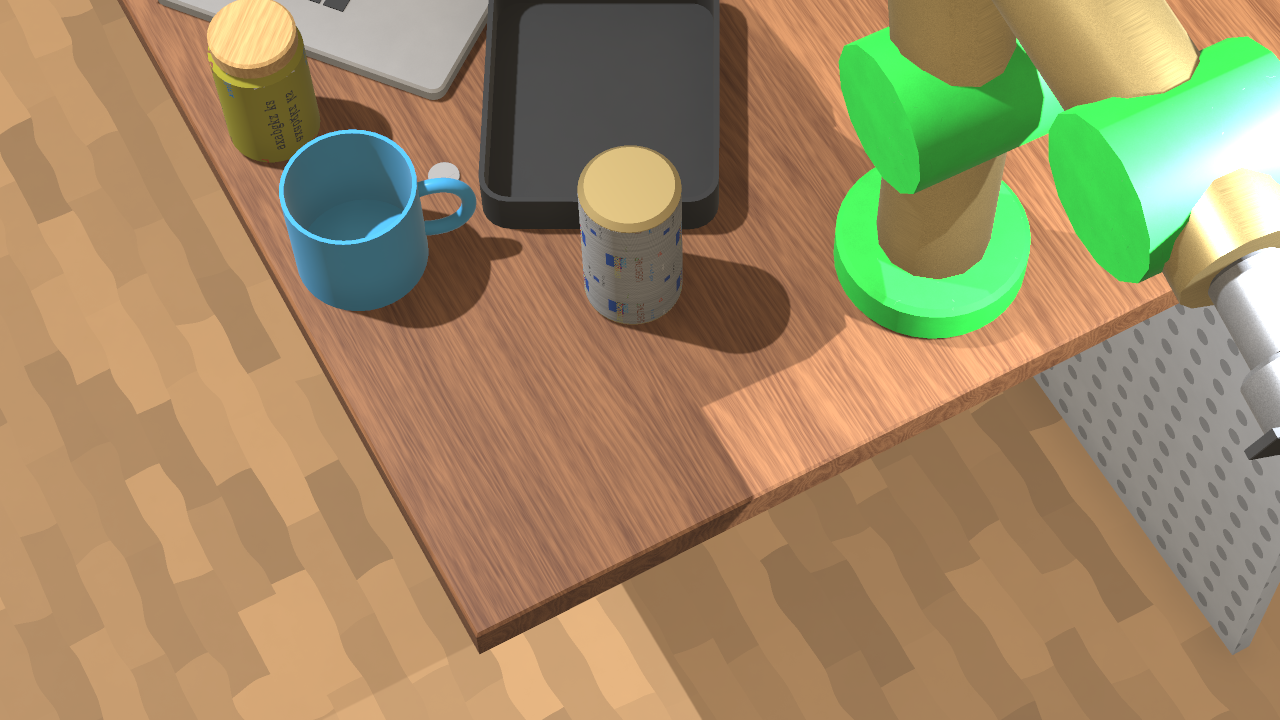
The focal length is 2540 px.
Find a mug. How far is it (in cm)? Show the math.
Location: (360, 204)
Endpoints: (291, 159), (424, 267)
Apparent size = sqrt((424 - 291)**2 + (267 - 159)**2) = 171 px
Real size ~ 11.4 cm
Depth = focal length * real size / apparent size = 2540 * 11.4 / 171 = 169.3 cm
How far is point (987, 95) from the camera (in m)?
1.501
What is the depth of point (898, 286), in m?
1.667
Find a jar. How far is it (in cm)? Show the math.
Location: (262, 79)
Endpoints: (217, 91), (308, 68)
Apparent size = sqrt((308 - 217)**2 + (91 - 68)**2) = 94 px
Real size ~ 6.2 cm
Depth = focal length * real size / apparent size = 2540 * 6.2 / 94 = 167.5 cm
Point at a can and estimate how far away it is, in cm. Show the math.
Location: (631, 234)
Endpoints: (581, 235), (681, 234)
Apparent size = sqrt((681 - 581)**2 + (235 - 234)**2) = 100 px
Real size ~ 6.4 cm
Depth = focal length * real size / apparent size = 2540 * 6.4 / 100 = 162.6 cm
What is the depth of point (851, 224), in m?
1.692
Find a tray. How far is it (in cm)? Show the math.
Location: (596, 101)
Endpoints: (482, 115), (718, 115)
Apparent size = 718 - 482 = 236 px
Real size ~ 16.5 cm
Depth = focal length * real size / apparent size = 2540 * 16.5 / 236 = 177.6 cm
